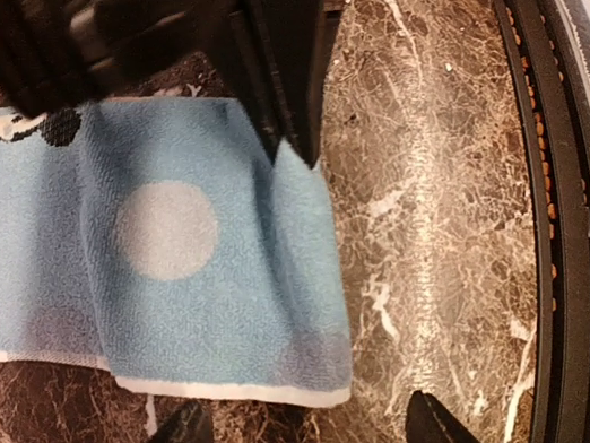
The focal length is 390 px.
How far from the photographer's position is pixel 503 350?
0.163 m

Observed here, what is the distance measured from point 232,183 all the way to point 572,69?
8.92 inches

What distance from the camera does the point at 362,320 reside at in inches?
6.57

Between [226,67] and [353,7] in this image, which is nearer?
[226,67]

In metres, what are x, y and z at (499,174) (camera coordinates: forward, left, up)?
(0.181, -0.105, 0.024)

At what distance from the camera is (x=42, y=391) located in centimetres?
15.8

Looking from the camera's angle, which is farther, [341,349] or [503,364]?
[503,364]

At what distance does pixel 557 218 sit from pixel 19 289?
0.282 m

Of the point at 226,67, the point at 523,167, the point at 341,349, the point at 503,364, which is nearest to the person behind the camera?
the point at 226,67

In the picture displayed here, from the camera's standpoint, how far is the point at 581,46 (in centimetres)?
19.6

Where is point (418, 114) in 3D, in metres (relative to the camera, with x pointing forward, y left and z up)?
(0.187, -0.063, 0.055)

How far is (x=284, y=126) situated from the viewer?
0.138m

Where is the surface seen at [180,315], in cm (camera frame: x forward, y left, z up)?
(14.8, 4.6, -3.8)

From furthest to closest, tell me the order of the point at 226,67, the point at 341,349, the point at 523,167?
the point at 523,167 > the point at 341,349 > the point at 226,67

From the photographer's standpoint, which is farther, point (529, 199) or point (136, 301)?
point (529, 199)

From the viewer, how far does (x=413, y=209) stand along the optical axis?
0.177m

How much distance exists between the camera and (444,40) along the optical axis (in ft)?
0.647

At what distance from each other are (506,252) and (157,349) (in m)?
0.166

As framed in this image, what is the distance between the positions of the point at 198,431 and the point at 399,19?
0.725 feet

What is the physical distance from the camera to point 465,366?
0.162 metres

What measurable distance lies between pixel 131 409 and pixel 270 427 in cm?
6.6

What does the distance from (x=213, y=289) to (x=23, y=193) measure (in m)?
0.113

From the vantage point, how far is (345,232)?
0.175m
